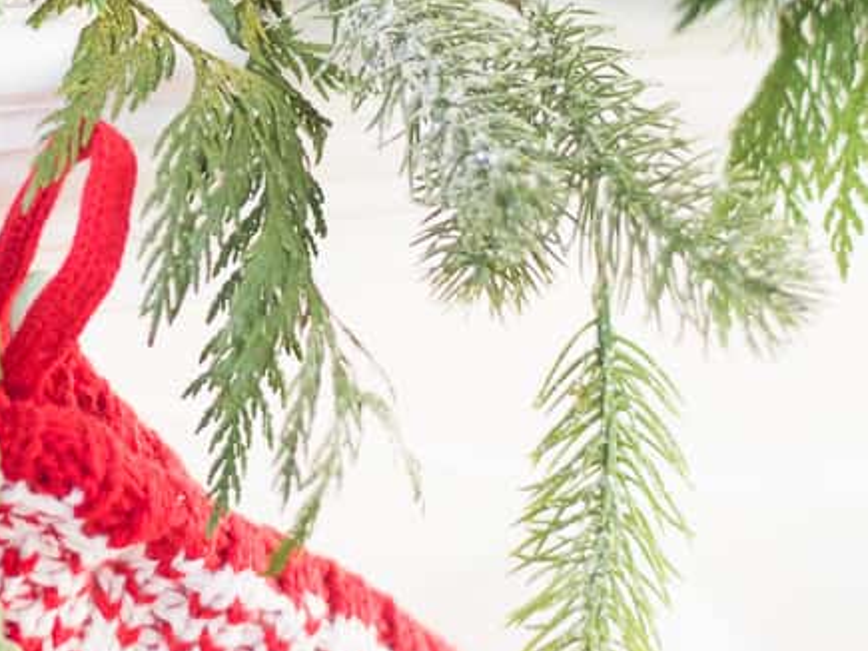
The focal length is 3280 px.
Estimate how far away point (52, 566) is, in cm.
92.3
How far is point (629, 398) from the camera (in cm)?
88.7
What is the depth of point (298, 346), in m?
0.850
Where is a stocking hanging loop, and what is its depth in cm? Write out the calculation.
Location: (78, 260)
Endpoints: (6, 384), (118, 132)
Apparent size = sqrt((118 - 6)^2 + (384 - 132)^2) = 276 px
True size ≈ 7.7 cm
Distance = focal length * true size / apparent size = 3280 * 7.7 / 276 = 91.5 cm
